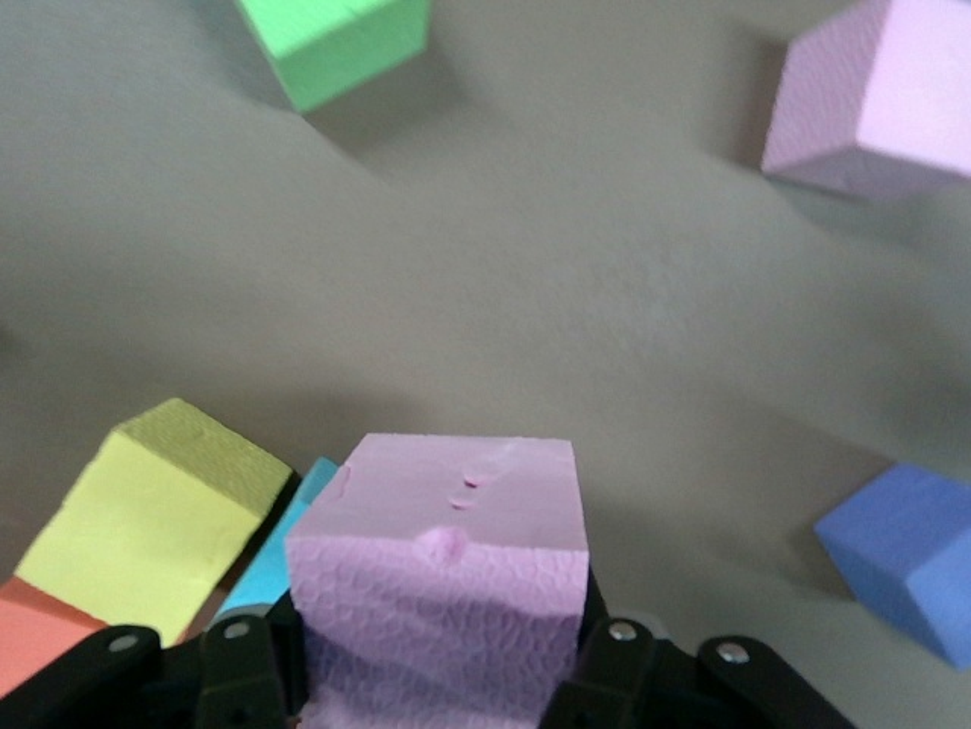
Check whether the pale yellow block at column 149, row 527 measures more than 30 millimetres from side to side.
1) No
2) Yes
2
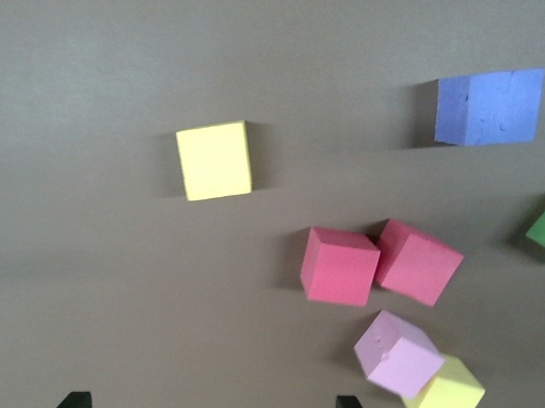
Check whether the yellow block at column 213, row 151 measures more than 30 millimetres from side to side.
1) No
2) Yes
2
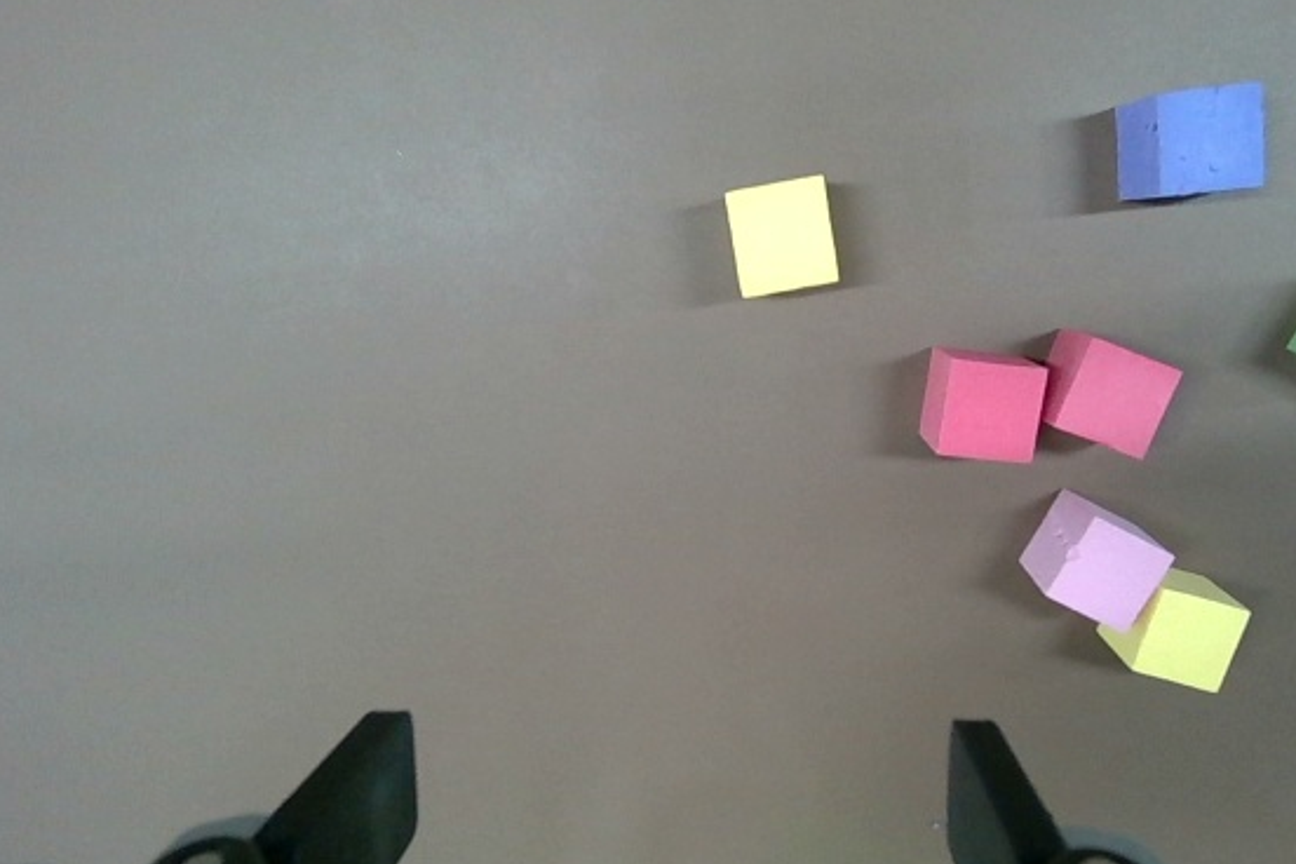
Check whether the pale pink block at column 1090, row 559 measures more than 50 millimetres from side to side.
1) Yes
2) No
1
